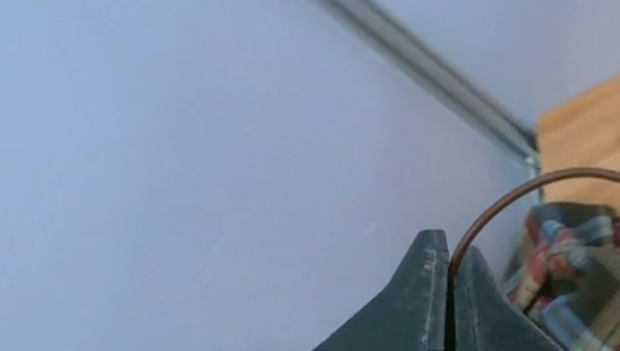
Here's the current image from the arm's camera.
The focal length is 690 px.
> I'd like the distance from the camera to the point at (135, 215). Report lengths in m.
0.430 meters
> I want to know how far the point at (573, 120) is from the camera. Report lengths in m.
0.722 meters
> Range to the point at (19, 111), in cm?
41.0 centimeters
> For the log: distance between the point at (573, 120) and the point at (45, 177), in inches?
21.2 inches
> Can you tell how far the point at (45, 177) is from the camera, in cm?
40.5 centimeters
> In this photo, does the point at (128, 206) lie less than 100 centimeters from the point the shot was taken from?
Yep
